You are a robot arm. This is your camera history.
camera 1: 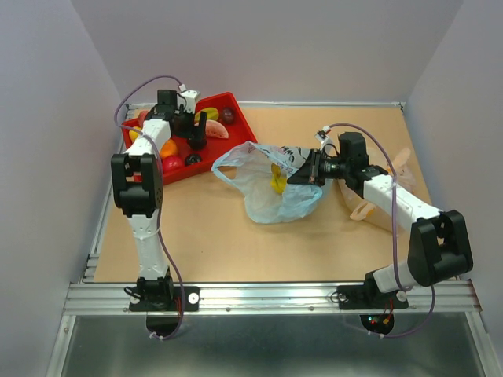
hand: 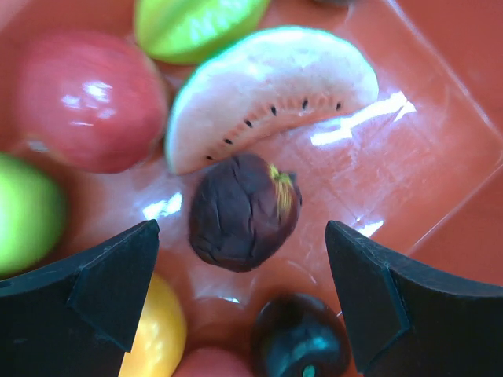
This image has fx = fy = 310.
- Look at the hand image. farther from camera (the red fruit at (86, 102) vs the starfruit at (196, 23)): The starfruit.
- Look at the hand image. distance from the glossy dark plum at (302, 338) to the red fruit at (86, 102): 16.6 cm.
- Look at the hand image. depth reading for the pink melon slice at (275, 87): 18.4 cm.
